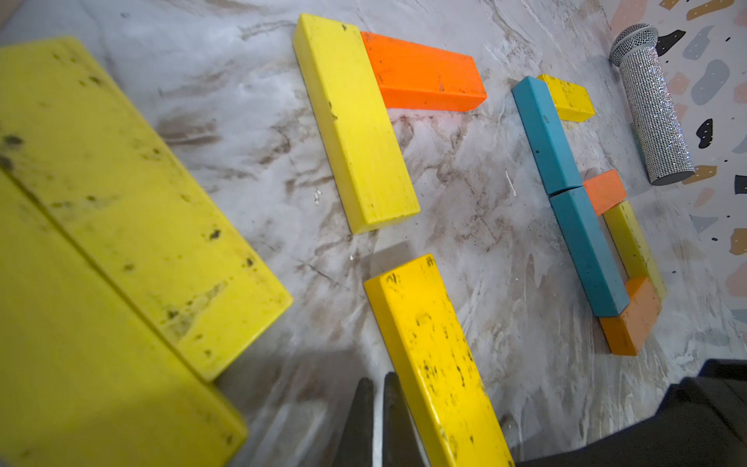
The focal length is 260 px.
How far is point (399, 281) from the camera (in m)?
0.099
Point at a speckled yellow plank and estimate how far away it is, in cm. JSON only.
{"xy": [457, 425], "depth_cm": 9.6}
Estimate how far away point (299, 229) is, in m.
0.100
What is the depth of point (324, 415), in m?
0.089
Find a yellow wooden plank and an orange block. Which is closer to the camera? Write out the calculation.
Yellow wooden plank: at (364, 154), depth: about 10.6 cm
Orange block: at (426, 78), depth: about 14.1 cm
Comparison: 10.6 < 14.1
Closer to the camera: yellow wooden plank
